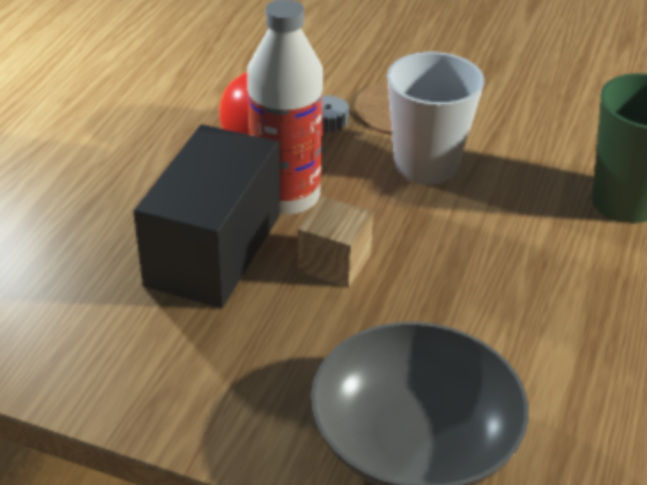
**Could you work out the distance between the bowl seen at (420, 408) and the gear seen at (334, 113)? Report lengths in metres.**
Around 0.360m.

**Say the depth of the gear seen at (334, 113). Report lengths in metres.**
Around 1.036m.

**How far off is the point at (513, 78) from the box seen at (208, 216)? Report lengths in metres.**
Around 0.441m.

**How far back from the lens is the box seen at (208, 216)? Report lengths in metres.**
Around 0.815m.

